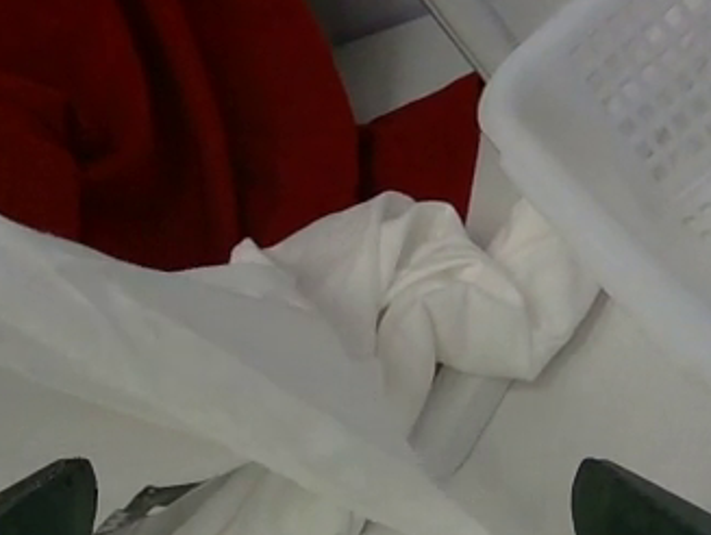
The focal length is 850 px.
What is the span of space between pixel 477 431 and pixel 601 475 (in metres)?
0.273

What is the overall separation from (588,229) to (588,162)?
4.49 inches

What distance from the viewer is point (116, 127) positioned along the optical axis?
20.46 inches

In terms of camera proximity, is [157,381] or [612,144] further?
[612,144]

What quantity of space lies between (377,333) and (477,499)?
9.9 centimetres

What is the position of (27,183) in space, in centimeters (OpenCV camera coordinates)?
(-17.3, -4.3, 45.3)

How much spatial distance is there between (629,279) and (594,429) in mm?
128

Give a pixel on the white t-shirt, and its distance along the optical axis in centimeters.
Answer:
[31, 338], 20.7 centimeters

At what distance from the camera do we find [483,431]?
16.11 inches

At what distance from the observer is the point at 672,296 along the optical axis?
24.6cm

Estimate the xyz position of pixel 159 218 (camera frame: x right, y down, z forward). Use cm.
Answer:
(-12.6, -3.0, 55.3)

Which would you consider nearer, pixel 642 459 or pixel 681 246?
pixel 642 459

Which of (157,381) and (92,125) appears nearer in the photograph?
(157,381)

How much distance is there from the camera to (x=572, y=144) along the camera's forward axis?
0.392m

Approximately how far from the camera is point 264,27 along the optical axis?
0.601 metres

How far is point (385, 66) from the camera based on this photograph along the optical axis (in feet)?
2.432

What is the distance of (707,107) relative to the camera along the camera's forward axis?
40.9 cm

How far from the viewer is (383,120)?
64.8cm
